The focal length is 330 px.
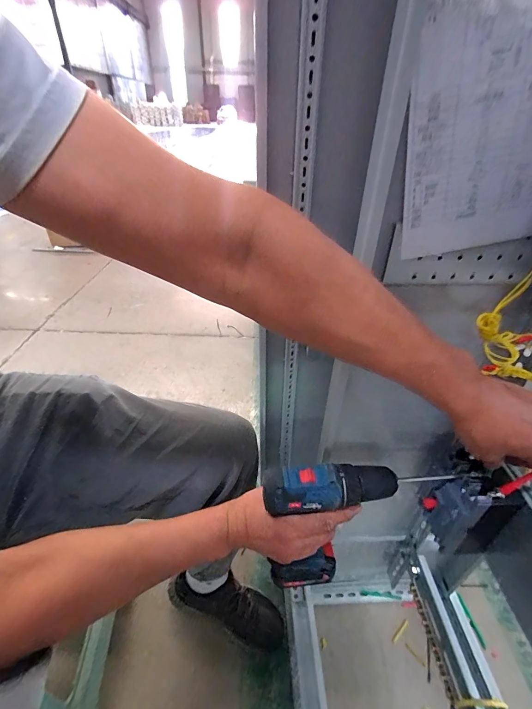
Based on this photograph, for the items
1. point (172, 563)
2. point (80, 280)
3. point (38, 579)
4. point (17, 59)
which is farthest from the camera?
point (80, 280)

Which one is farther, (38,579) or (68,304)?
(68,304)

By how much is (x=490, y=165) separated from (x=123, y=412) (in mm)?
493

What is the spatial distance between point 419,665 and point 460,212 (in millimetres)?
925

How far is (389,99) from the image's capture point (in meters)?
0.237

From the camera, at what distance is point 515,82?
23.8cm

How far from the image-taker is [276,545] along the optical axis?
0.385 meters

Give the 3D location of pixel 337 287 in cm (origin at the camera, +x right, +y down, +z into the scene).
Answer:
(5.5, -5.1, 24.9)

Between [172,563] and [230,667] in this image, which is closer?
[172,563]

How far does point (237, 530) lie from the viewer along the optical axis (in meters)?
0.398

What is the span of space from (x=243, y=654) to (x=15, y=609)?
64.8 cm

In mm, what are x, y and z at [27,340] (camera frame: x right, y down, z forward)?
(-1187, -68, 1633)

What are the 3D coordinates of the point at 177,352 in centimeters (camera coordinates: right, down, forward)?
(-43.9, -1.0, 162.7)

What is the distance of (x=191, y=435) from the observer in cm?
47.1

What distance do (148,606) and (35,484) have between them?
0.562 m

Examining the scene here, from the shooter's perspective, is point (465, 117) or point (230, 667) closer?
point (465, 117)

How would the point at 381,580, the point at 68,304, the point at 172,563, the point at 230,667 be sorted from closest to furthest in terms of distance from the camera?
the point at 172,563, the point at 230,667, the point at 381,580, the point at 68,304

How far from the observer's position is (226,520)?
404mm

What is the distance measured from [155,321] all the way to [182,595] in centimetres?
137.5

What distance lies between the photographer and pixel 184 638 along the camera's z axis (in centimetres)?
73.7

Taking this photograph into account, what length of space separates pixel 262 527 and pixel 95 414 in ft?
0.869

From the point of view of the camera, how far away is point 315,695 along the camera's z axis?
1.780 ft

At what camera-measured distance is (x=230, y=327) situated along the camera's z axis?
5.620 feet
